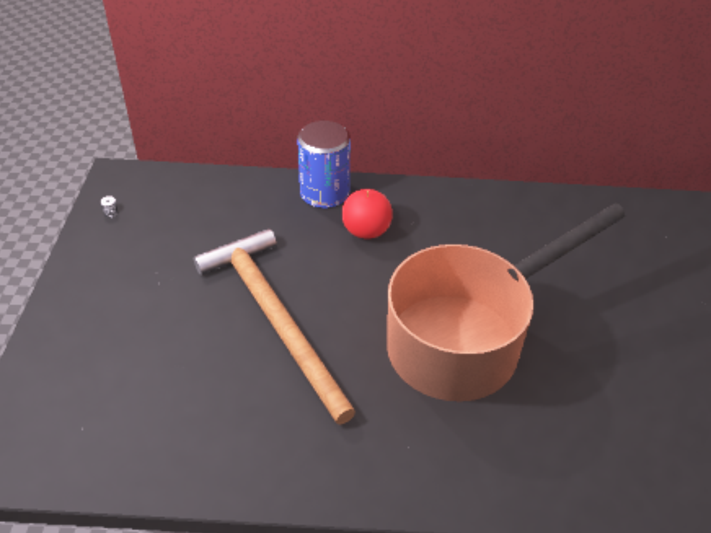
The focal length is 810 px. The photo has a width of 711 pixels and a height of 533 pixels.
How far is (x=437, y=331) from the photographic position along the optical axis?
40.29 inches

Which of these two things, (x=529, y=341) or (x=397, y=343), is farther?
(x=529, y=341)

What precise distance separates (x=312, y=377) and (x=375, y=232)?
0.820 feet

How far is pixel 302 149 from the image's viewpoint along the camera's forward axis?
111.9 cm

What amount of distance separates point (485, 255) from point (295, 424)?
1.009 ft

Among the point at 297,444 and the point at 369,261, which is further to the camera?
the point at 369,261

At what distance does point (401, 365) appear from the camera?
0.961m

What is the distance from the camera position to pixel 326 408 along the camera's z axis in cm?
93.8

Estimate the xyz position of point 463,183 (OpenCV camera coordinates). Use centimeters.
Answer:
(16.7, -12.8, 123.0)

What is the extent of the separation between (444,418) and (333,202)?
1.253ft

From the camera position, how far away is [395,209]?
1.186 metres

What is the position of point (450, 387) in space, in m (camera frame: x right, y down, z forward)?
(0.110, 0.139, 0.935)

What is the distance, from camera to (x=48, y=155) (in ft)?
7.295

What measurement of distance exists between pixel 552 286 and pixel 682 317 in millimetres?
172

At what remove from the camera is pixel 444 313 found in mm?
1044

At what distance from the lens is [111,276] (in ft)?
3.564
